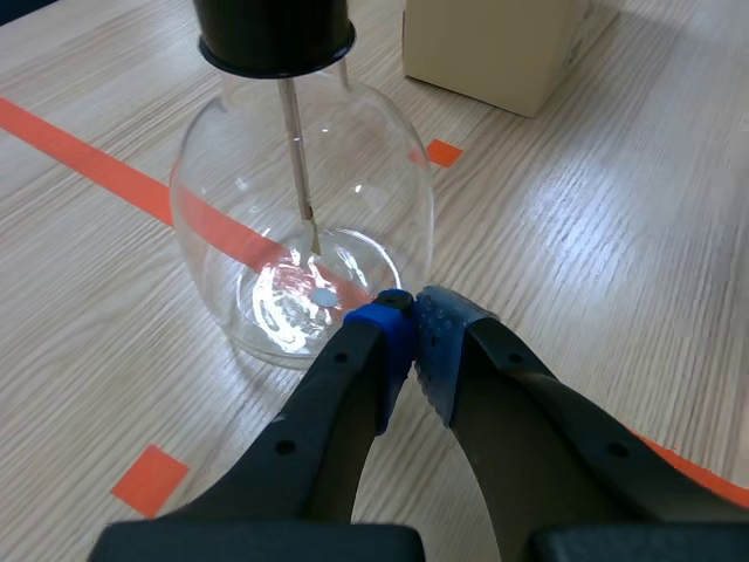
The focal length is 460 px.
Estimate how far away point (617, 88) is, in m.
0.290
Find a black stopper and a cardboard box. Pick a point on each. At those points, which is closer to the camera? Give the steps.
Black stopper: pixel (275, 29), depth ≈ 9.9 cm
Cardboard box: pixel (492, 47), depth ≈ 26.0 cm
Compare the depths: 9.9 < 26.0
Answer: black stopper
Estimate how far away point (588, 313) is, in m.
0.198
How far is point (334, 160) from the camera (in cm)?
12.6
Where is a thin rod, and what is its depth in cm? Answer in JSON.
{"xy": [297, 151], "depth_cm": 12.1}
